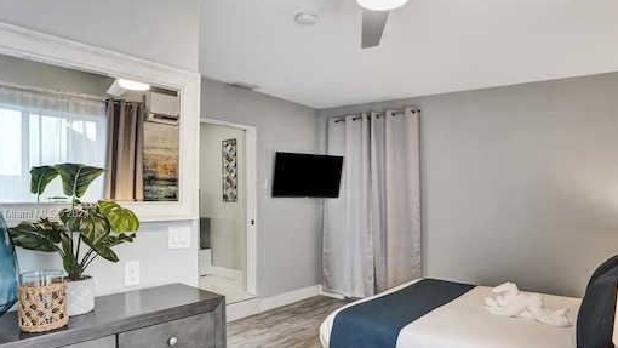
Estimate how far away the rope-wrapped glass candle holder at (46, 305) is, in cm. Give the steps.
Endpoints: (43, 269), (43, 332)
Actual size: about 20.8 cm
Size in pixels = 332 - 269 = 63 px
Focal length: about 400 px
Depth = focal length * actual size / size in pixels = 400 * 20.8 / 63 = 132.1 cm
